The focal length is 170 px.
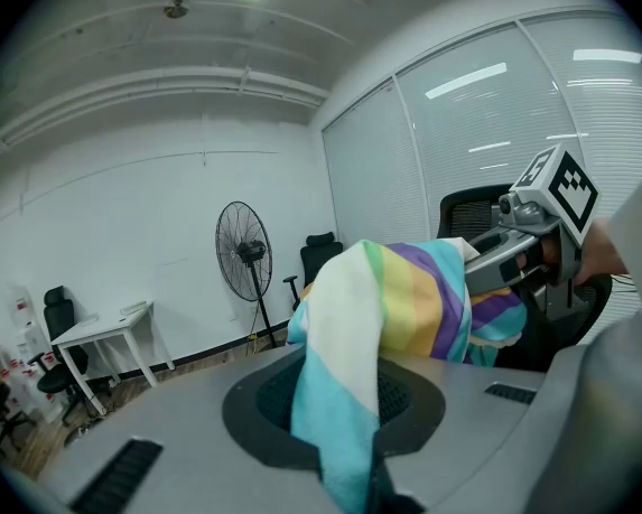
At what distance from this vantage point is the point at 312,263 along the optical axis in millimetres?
1953

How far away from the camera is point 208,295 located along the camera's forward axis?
4.989 ft

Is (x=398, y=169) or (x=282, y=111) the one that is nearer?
(x=398, y=169)

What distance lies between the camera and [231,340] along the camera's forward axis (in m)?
1.640

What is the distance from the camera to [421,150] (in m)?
1.014

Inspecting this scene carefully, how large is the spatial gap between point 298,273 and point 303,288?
0.648ft

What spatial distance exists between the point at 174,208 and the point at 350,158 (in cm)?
182.0

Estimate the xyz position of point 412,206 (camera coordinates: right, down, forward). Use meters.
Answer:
(0.716, -0.398, 1.195)

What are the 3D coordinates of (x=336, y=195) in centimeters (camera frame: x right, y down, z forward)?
(18.1, -72.0, 190.0)

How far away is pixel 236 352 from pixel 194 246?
1.166m

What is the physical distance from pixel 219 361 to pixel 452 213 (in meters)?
2.079

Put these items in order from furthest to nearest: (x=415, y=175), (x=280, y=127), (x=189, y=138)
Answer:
(x=280, y=127)
(x=189, y=138)
(x=415, y=175)

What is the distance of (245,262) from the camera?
126.6 cm

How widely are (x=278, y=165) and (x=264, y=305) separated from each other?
164.7 cm

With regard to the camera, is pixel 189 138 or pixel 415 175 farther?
pixel 189 138

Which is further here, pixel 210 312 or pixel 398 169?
pixel 210 312

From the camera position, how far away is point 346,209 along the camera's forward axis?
1812 millimetres

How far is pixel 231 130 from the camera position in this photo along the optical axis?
1511mm

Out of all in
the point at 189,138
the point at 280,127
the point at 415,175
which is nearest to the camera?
the point at 415,175

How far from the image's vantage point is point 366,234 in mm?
1657

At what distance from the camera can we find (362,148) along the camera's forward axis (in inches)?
56.77

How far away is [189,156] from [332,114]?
1.607 m

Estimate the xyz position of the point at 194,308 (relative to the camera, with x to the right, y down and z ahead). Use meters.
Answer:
(-1.280, 0.515, 1.440)
